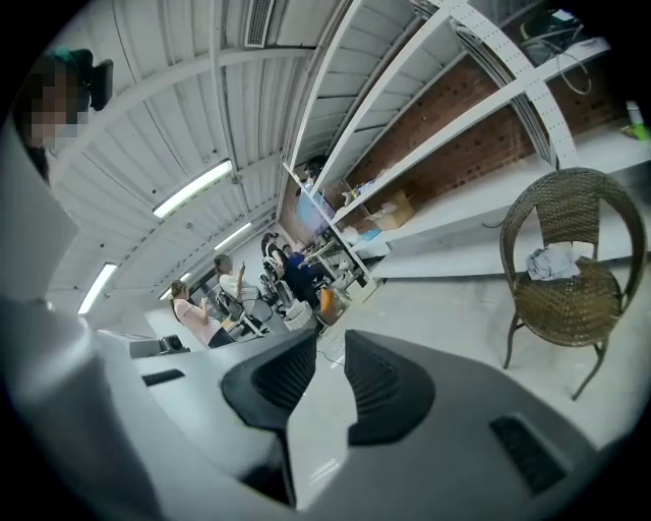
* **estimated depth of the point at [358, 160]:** 163 centimeters.
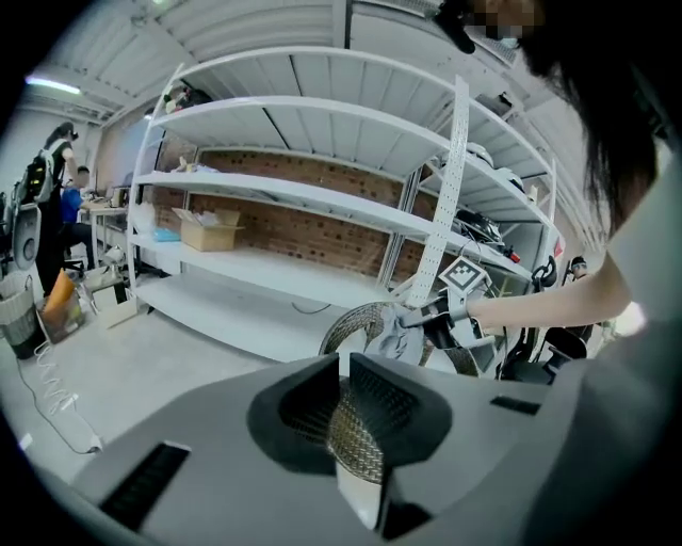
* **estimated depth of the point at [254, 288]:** 137 centimeters.
